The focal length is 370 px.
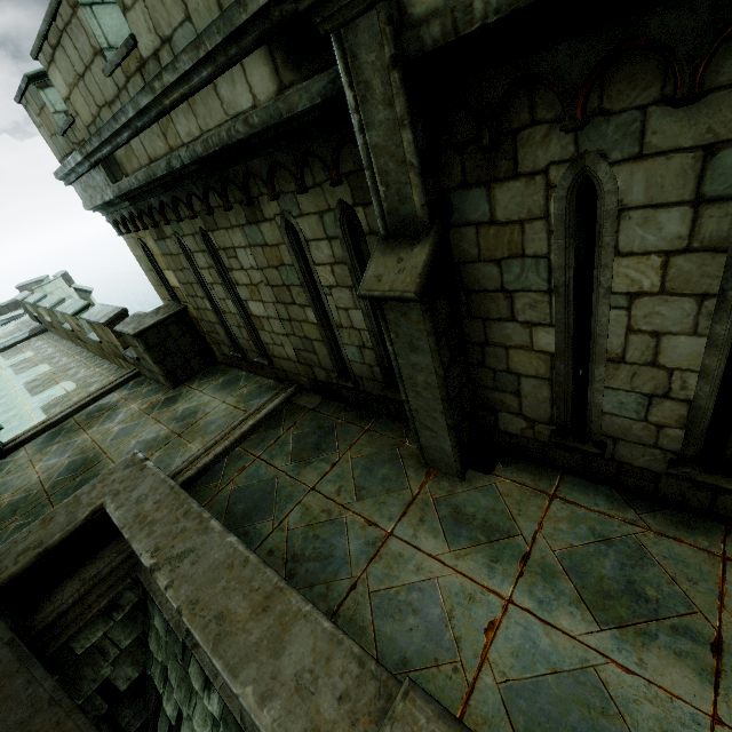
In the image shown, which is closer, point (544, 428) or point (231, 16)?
point (231, 16)

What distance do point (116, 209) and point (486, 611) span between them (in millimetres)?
9090

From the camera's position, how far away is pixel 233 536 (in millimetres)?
3707

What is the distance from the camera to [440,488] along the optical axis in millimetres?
4285

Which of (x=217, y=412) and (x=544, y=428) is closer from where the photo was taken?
(x=544, y=428)

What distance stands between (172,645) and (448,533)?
11.0ft

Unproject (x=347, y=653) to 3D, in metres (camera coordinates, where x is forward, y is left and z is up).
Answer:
(2.58, 0.13, -2.03)

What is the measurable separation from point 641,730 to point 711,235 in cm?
316

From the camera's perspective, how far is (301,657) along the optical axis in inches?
104

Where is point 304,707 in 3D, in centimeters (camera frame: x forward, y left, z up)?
(239, 40, -223)

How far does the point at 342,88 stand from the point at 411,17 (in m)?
0.70

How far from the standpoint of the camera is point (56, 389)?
1130cm

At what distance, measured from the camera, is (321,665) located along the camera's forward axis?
256cm

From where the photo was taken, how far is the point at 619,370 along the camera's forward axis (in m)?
3.00

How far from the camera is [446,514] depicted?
400cm

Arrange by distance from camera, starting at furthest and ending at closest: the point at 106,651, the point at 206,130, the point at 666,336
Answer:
the point at 106,651
the point at 206,130
the point at 666,336

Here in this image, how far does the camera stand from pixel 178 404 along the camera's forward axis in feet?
25.3

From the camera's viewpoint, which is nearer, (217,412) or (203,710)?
(203,710)

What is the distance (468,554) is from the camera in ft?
11.8

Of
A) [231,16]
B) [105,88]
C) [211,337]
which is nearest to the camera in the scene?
[231,16]

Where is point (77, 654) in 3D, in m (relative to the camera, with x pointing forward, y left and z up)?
(4.34, 3.43, -3.43)

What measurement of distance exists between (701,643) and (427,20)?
462cm

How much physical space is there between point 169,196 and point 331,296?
132 inches
